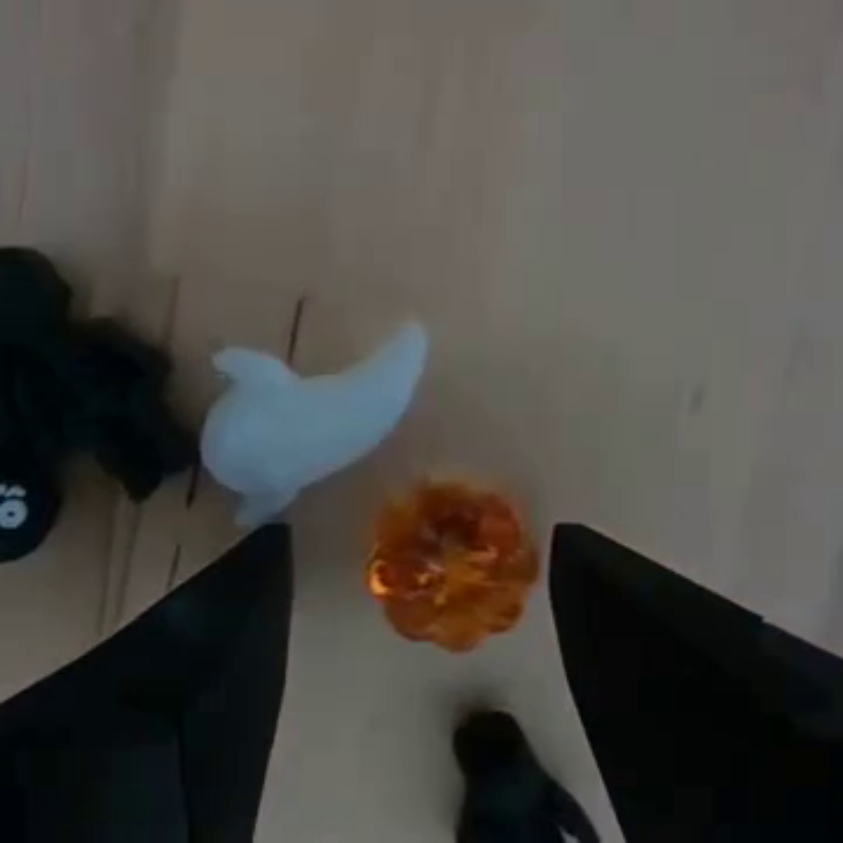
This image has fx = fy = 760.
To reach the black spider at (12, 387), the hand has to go left.
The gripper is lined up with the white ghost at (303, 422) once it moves 16 mm left and 20 mm up.
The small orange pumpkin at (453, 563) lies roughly 8 mm from the fingertips.
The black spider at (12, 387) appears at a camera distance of 90 mm.
